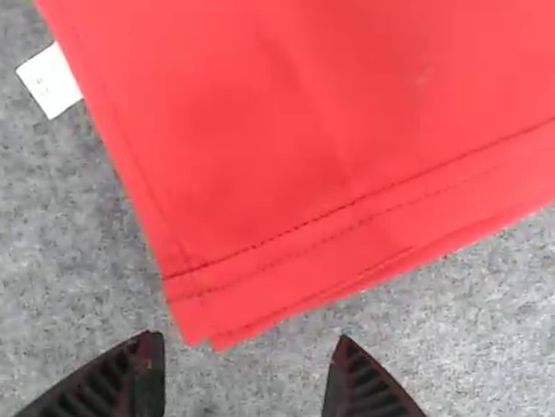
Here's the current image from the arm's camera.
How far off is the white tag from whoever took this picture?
Approximately 13.9 centimetres.

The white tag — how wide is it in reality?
1.1 centimetres

